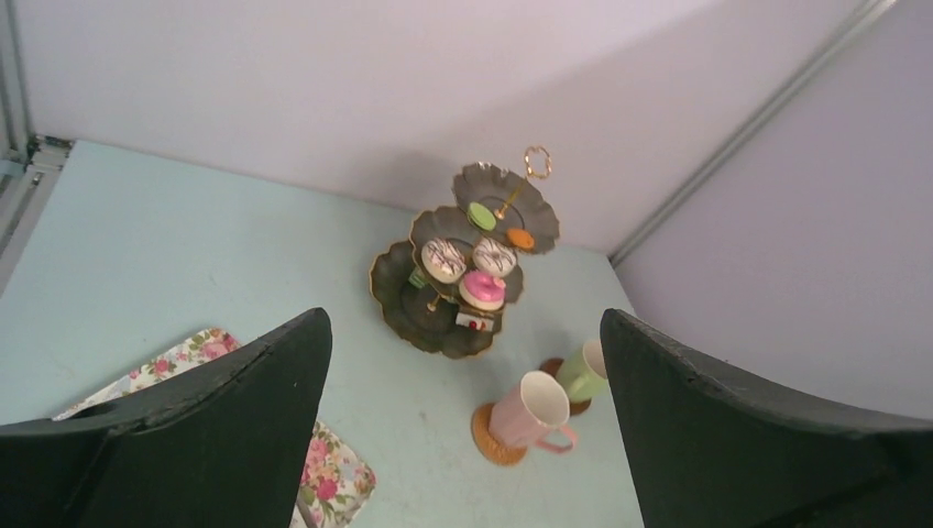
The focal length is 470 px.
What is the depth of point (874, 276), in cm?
77.1
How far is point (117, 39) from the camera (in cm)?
61.8
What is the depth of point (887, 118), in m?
0.79
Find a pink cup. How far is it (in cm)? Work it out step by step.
Pixel: (533, 411)
Edge pixels: (494, 404), (568, 415)
Span in the image = √((568 − 494)² + (415 − 404)²) = 75 px
Actual span ≈ 10.6 cm
Distance = focal length × actual span / span in the image = 470 × 10.6 / 75 = 66.4 cm
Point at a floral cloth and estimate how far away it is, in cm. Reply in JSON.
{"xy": [338, 477], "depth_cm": 57.1}
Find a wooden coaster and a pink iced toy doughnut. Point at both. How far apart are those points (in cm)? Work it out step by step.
Wooden coaster: pixel (503, 455), depth ≈ 69.9 cm
Pink iced toy doughnut: pixel (481, 286), depth ≈ 68.7 cm
Offset across the image ≈ 25.4 cm
Depth offset = 69.9 − 68.7 = 1.2 cm
Distance = √(offset across the image² + depth offset²) = √(25.4² + 1.2²) = 25.4 cm
